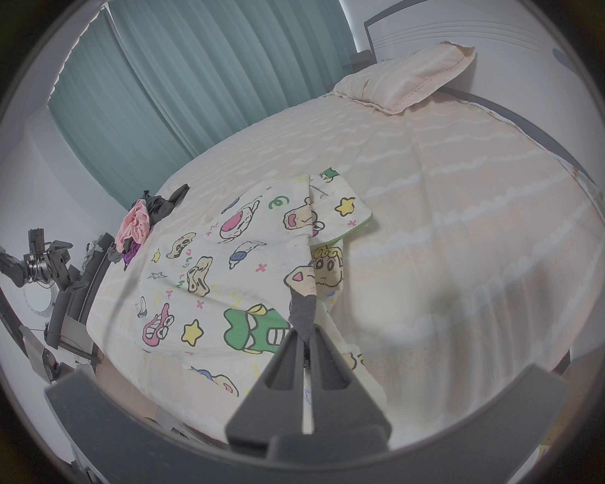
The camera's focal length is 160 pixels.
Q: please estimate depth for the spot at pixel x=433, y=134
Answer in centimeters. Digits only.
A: 21.6
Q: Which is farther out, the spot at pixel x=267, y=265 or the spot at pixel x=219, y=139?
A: spot at pixel x=219, y=139
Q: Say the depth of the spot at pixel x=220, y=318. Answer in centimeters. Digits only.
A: 10.2
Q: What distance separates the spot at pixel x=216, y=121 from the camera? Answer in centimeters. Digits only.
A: 115.5
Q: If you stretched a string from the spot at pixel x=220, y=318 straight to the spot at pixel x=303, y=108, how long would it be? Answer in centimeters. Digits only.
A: 96.4
